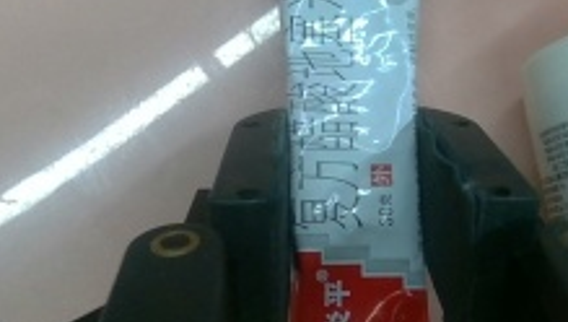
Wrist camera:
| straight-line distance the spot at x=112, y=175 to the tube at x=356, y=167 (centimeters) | 5.0 |
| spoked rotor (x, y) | No spoked rotor in view |
